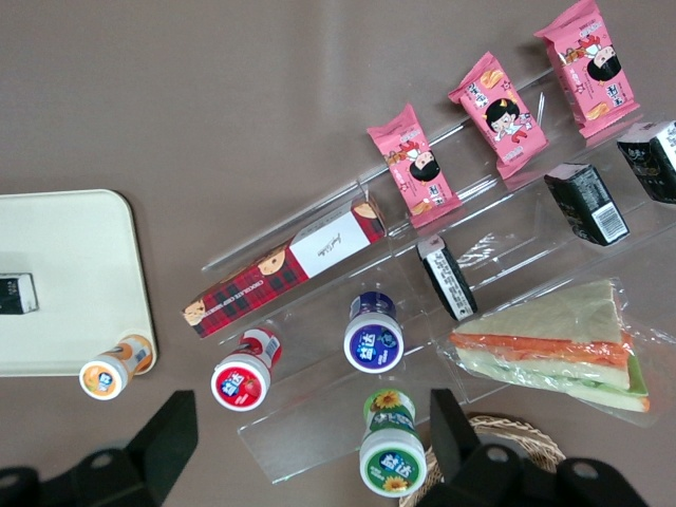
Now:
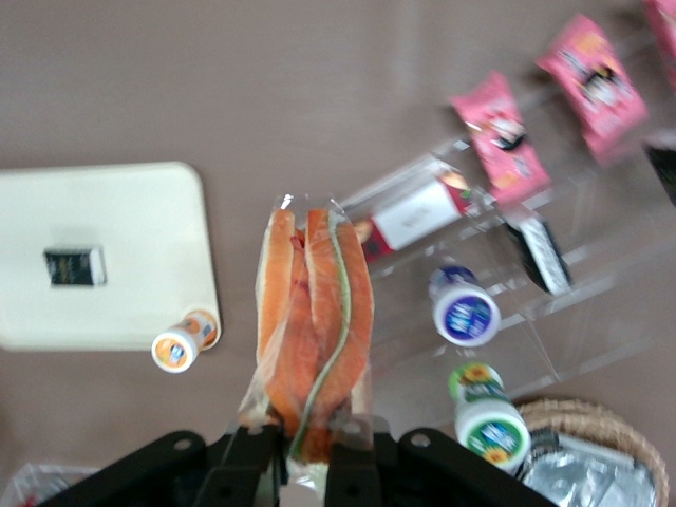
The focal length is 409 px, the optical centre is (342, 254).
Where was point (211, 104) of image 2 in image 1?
[139, 130]
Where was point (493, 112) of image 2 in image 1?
[407, 143]
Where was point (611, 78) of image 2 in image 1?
[513, 111]
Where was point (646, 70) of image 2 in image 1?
[554, 101]
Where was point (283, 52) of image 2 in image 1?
[208, 80]
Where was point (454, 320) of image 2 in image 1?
[361, 348]
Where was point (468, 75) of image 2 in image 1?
[388, 104]
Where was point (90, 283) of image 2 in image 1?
[20, 310]
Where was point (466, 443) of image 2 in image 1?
[365, 472]
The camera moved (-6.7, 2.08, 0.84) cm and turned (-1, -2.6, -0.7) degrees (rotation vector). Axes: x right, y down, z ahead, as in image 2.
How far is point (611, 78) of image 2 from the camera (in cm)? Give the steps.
Same point in image 1: (513, 111)
Lens distortion: small
With the camera's turn undone = (513, 111) rotated by (1, 2.6, 0.7) degrees = (538, 102)
Parallax in x = 538 - 611 = -73 px
Pixels from centre = 538 - 342 = 196 px
Depth = (focal length × move right - pixels from centre × move ahead) / parallax = (409 × (-6.7) - 196 × 0.84) / (-73) = (-2740.3 - 164.64) / (-73) = -2904.94 / (-73) = 39.8 cm
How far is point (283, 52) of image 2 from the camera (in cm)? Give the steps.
Same point in image 1: (208, 80)
Lens distortion: small
With the camera's turn undone = (208, 80) rotated by (1, 2.6, 0.7) degrees = (229, 72)
Parallax in x = 229 - 283 = -54 px
Pixels from centre = 229 - 342 = -113 px
Depth = (focal length × move right - pixels from centre × move ahead) / parallax = (409 × (-6.7) - (-113) × 0.84) / (-54) = (-2740.3 - (-94.92)) / (-54) = -2645.38 / (-54) = 49.0 cm
